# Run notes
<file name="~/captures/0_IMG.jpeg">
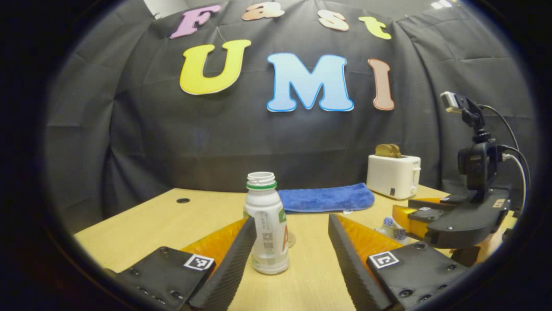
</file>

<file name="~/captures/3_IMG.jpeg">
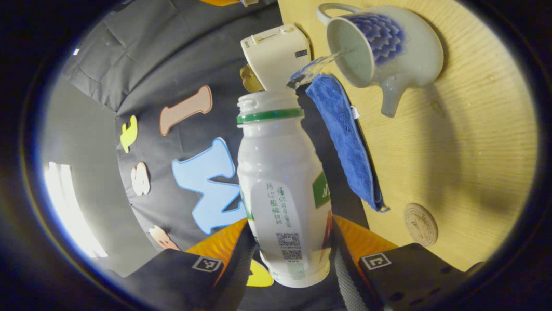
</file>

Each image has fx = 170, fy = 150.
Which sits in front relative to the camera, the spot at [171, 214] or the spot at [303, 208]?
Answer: spot at [303, 208]
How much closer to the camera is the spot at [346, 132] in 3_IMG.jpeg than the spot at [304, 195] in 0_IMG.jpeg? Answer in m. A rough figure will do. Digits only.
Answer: 0.20
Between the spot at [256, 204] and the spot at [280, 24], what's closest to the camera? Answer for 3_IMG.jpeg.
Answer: spot at [256, 204]
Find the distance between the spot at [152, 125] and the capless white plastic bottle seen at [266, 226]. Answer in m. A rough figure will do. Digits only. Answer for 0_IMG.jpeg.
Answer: 0.80
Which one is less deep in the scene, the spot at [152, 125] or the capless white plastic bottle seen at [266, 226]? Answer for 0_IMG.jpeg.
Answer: capless white plastic bottle seen at [266, 226]
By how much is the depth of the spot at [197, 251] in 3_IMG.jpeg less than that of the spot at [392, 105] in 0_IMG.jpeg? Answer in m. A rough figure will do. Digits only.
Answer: 0.55
